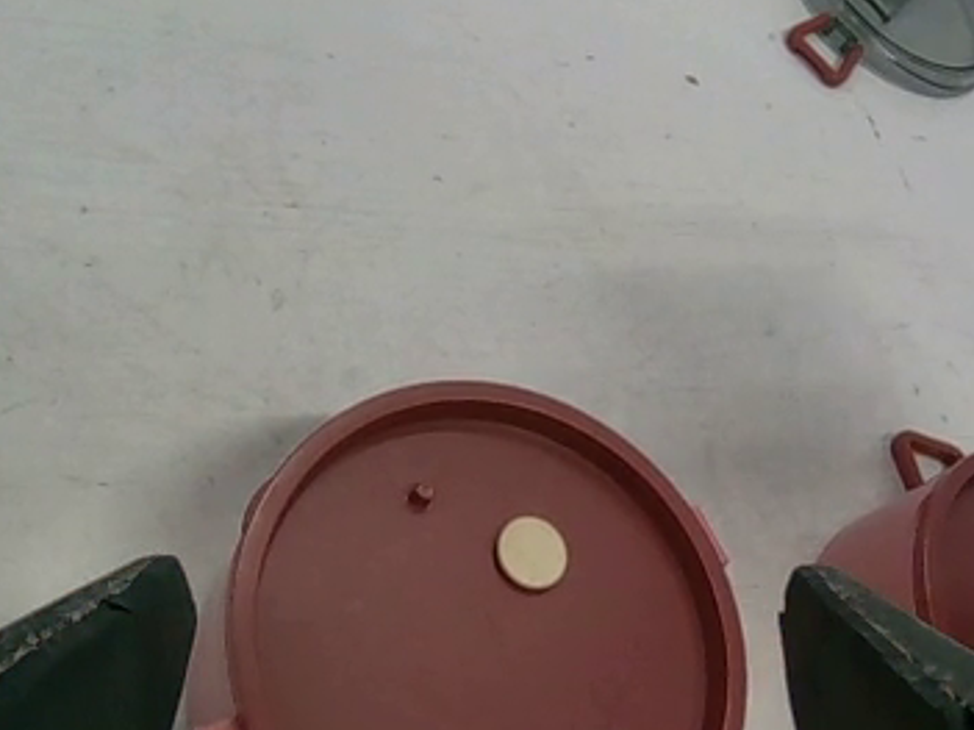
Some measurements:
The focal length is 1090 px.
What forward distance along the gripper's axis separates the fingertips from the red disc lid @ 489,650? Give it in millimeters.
63 mm
